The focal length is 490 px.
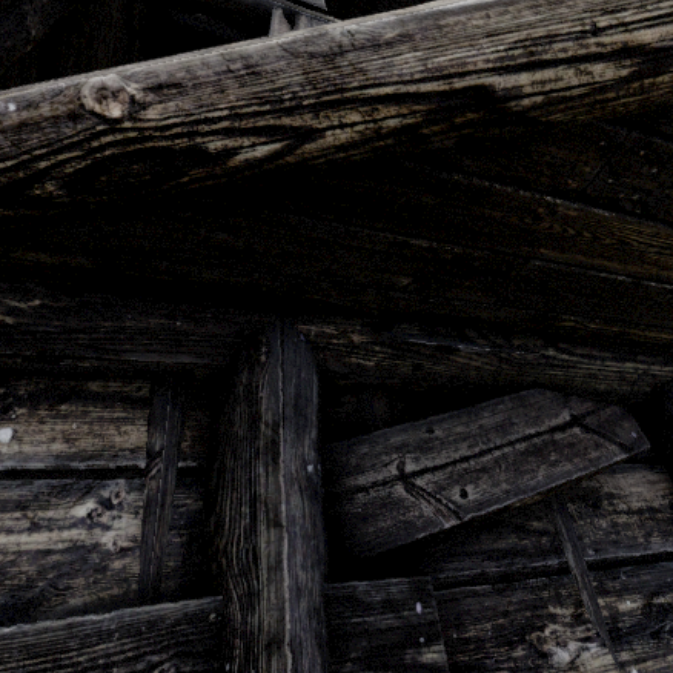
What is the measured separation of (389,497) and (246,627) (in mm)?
621

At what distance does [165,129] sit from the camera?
1.22 meters

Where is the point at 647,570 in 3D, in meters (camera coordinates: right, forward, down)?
(1.35, 2.12, 1.00)

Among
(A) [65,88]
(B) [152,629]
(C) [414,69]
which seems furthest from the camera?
(B) [152,629]

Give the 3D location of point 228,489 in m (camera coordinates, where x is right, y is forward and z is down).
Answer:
(-0.33, 1.68, 0.47)

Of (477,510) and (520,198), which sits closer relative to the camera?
(520,198)

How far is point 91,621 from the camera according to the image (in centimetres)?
146

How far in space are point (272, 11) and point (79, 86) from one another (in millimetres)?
4214

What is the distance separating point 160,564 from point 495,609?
1161 mm

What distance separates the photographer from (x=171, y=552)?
168 cm

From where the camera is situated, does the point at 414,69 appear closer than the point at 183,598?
Yes

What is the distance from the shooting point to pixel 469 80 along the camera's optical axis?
1.12 m

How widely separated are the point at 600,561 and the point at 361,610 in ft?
3.72

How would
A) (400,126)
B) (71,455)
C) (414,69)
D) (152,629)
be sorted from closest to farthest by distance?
(414,69)
(400,126)
(152,629)
(71,455)

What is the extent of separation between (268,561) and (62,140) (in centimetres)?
127

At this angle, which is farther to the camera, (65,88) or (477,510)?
(477,510)

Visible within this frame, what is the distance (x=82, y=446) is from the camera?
1766 millimetres

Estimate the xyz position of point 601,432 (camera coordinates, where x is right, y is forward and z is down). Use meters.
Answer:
(1.16, 2.08, 0.41)

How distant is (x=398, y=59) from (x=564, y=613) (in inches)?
79.8

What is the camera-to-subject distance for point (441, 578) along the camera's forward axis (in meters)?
1.86

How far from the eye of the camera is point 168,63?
48.8 inches

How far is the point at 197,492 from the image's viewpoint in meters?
1.79

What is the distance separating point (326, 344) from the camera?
2.03 meters
